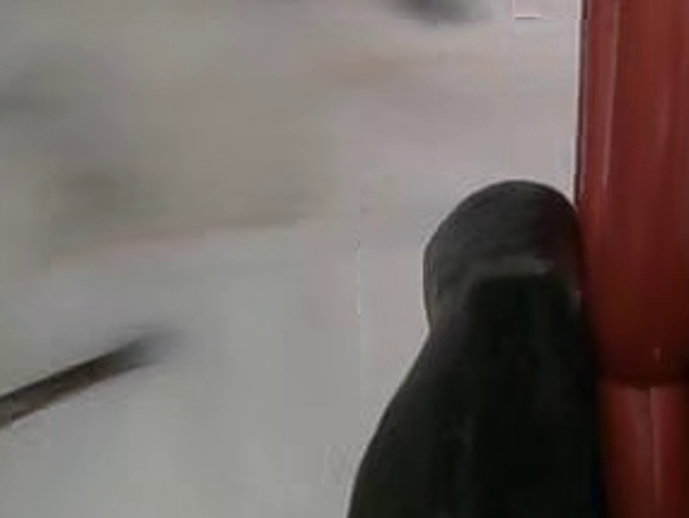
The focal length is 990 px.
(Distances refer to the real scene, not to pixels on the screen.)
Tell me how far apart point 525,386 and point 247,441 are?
79.4 cm

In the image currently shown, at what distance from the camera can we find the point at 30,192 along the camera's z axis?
36.08 inches

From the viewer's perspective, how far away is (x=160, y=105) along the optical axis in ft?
2.90

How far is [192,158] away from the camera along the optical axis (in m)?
0.87

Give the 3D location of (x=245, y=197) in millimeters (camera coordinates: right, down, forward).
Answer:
(-80, -52, 852)

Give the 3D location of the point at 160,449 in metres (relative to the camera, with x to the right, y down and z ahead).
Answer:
(-0.144, 0.151, 0.865)

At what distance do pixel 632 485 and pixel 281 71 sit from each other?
2.644 feet

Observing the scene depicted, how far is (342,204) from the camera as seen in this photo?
82.4 cm

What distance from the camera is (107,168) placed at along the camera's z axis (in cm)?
89.5

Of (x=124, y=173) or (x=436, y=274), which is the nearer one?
(x=436, y=274)

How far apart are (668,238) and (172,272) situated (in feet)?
2.68

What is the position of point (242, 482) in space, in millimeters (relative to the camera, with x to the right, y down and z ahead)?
(-76, 176, 841)

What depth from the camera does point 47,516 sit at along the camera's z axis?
0.90 metres

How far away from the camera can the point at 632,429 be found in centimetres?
6.9

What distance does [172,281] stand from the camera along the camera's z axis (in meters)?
0.87

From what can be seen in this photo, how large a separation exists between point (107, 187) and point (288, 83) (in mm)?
181

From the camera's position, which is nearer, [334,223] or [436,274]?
[436,274]

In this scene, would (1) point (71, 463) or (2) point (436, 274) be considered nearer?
(2) point (436, 274)

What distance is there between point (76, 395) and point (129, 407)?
4.9 cm

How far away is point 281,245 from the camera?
2.751ft
